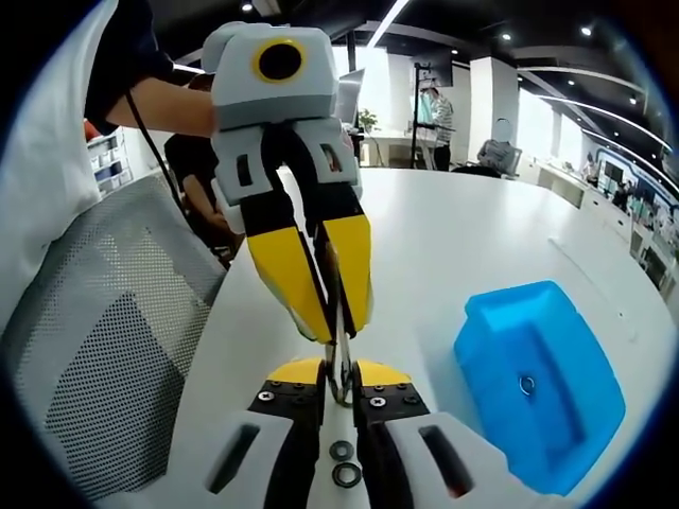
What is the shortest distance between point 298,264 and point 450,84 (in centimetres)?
190.4

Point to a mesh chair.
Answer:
[97,362]

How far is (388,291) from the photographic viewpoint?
0.225 m

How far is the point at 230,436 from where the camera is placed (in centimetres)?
4.5

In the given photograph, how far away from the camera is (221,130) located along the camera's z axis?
0.106m

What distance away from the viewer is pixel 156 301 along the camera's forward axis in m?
0.164

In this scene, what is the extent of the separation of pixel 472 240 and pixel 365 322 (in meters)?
0.301

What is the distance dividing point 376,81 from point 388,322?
4.317 m

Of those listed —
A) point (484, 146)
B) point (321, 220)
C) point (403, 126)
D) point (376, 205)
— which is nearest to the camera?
point (321, 220)

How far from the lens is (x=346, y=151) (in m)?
0.116

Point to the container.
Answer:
(552, 425)

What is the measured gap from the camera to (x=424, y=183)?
53.8cm

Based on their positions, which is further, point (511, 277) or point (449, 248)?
point (449, 248)

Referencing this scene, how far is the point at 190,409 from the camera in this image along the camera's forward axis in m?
0.114

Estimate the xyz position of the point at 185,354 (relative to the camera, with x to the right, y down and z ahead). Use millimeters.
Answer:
(-152, 93, 166)

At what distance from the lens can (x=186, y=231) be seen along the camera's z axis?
215mm

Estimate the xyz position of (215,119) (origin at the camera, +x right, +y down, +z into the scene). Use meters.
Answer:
(-0.075, -0.084, 0.100)

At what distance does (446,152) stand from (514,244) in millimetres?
2322

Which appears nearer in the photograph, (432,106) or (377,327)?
(377,327)
